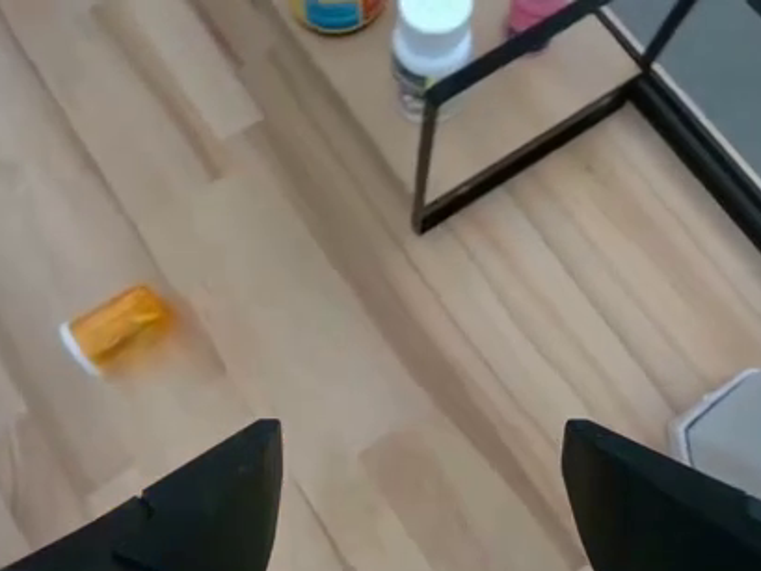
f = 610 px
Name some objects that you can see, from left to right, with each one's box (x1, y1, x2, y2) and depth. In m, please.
1. orange pill bottle: [60, 286, 175, 376], 0.425 m
2. white pill bottle: [393, 0, 473, 121], 0.356 m

